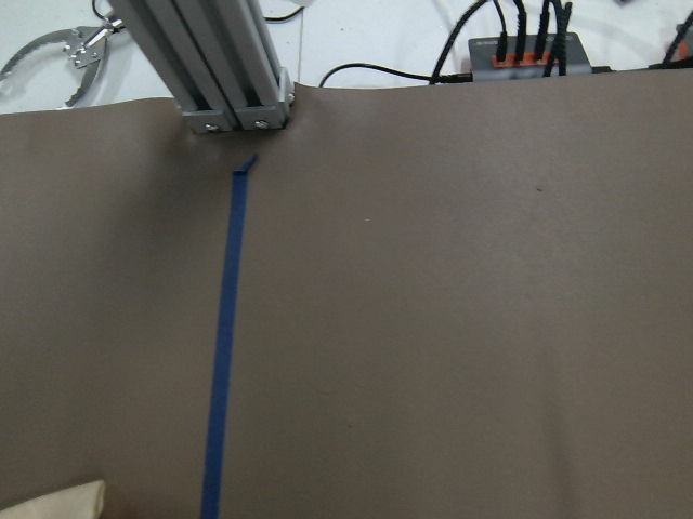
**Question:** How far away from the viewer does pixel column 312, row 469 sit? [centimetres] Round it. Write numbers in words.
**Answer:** Twenty-seven centimetres.

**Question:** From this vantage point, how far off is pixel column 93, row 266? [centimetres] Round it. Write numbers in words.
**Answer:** Thirty-two centimetres.

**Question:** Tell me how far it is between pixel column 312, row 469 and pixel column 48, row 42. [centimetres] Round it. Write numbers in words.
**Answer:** Fifty-one centimetres.

